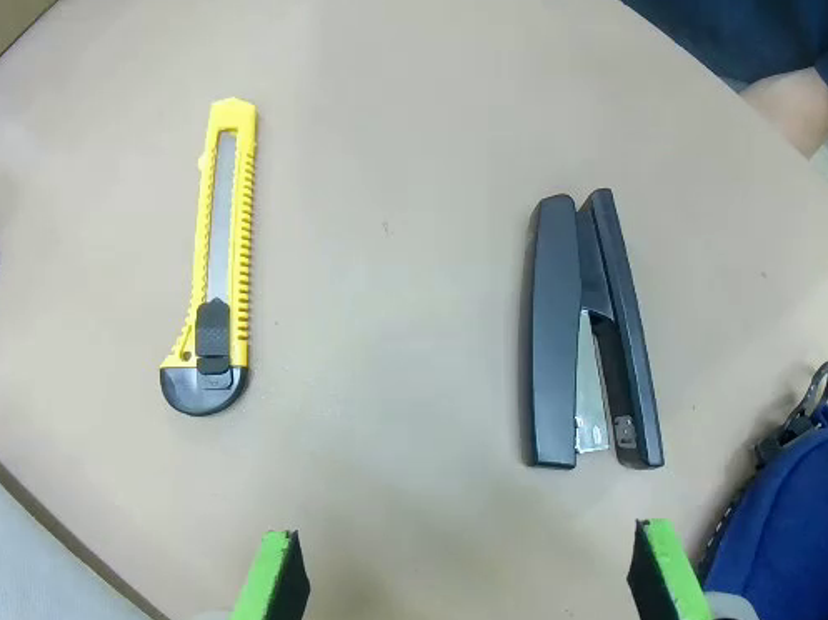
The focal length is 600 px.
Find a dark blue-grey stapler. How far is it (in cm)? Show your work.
Position in the image: (588, 337)
Edge pixels: (564, 195), (596, 448)
Size in the image = √((596 − 564)² + (448 − 195)²) = 255 px
Actual size ≈ 10.6 cm
Depth = focal length × actual size ÷ size in the image = 600 × 10.6 ÷ 255 = 24.9 cm
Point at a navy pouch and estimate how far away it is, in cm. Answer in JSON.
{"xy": [818, 524], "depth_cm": 22.6}
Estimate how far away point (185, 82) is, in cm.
25.6
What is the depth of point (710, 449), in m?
0.27
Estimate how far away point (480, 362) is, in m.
0.26
